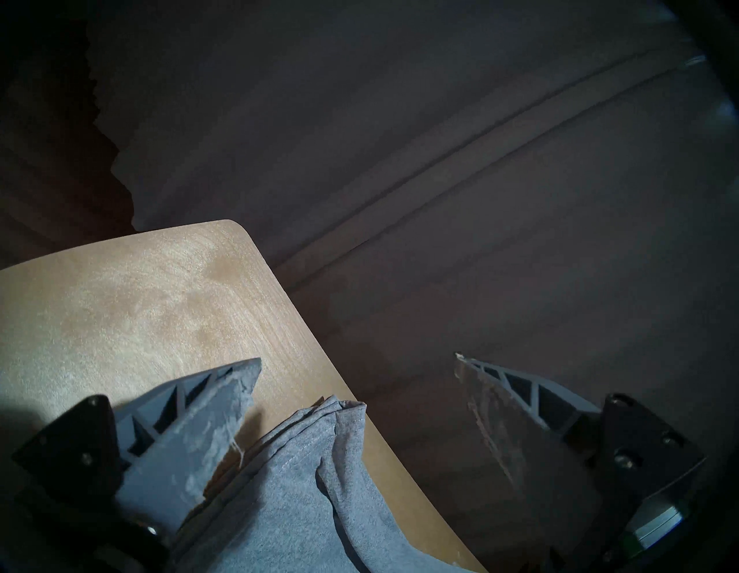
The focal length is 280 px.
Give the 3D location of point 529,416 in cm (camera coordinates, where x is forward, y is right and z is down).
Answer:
(6.6, 4.2, 3.4)

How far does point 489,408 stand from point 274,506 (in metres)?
0.151

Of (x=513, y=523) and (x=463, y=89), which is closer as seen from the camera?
(x=463, y=89)

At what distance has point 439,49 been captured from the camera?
1.930 feet

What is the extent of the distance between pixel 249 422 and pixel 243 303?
0.307 ft

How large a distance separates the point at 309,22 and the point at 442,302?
2.721 ft

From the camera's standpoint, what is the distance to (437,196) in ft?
2.299

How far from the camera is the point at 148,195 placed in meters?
0.884

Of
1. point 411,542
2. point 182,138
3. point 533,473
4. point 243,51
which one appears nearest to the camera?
point 533,473

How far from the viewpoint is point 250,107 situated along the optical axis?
72.0 centimetres

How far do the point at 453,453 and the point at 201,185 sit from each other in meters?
1.215

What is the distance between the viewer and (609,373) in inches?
28.17

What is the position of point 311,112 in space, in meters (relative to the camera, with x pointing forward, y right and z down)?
(0.695, -0.136, -0.448)

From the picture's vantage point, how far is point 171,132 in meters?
0.792

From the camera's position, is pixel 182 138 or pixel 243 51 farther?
pixel 182 138

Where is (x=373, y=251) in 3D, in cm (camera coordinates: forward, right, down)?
(78.1, 2.8, -9.3)

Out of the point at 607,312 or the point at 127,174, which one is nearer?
the point at 607,312

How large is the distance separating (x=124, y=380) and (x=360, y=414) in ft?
0.521

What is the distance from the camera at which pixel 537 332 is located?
29.37 inches

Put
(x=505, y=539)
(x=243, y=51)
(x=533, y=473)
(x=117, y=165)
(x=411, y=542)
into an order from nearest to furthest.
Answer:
(x=533, y=473) < (x=411, y=542) < (x=243, y=51) < (x=117, y=165) < (x=505, y=539)

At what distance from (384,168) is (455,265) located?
31.5 cm

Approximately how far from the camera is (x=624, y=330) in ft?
2.220

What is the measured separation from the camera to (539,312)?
2.398 ft
